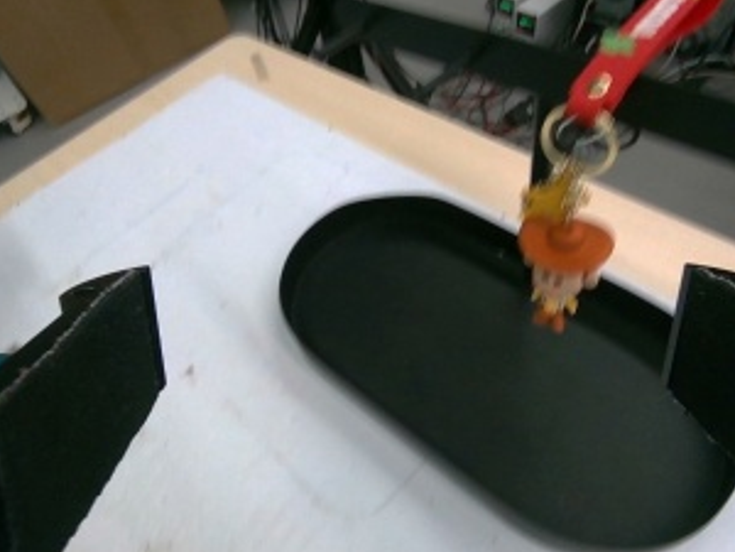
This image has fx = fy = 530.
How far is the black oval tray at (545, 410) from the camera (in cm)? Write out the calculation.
Physical size ≈ 29.1 cm
Opposite edges: (336, 211), (711, 515)
Apparent size = √((711 − 336)² + (515 − 211)²) = 483 px
Depth = focal length × physical size / apparent size = 530 × 29.1 / 483 = 31.9 cm
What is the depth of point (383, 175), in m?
0.46
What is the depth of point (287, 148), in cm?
50.8
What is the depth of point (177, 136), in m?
0.56
